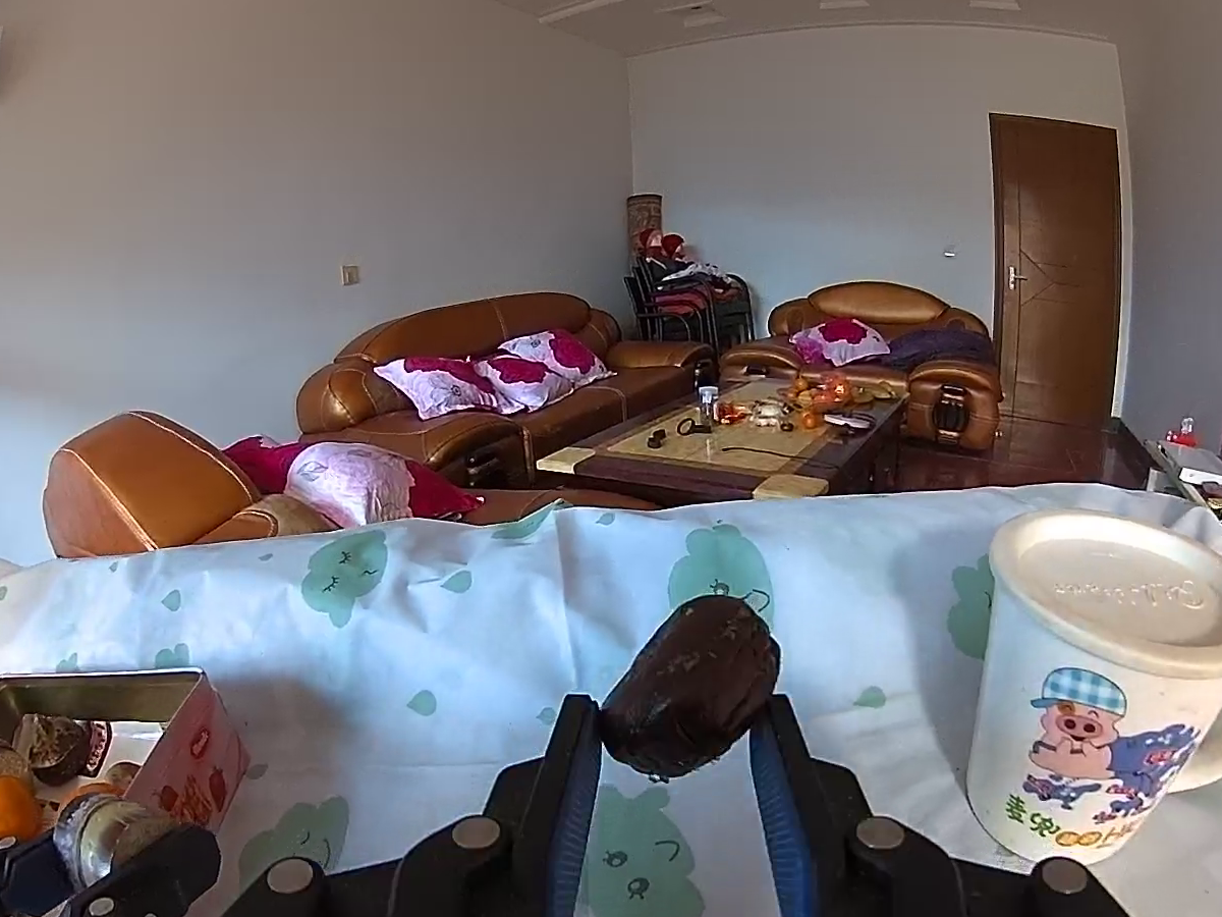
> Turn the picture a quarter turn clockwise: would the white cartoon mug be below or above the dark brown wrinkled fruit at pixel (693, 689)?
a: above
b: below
b
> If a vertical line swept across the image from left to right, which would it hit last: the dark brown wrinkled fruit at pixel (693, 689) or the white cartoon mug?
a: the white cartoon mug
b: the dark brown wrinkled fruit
a
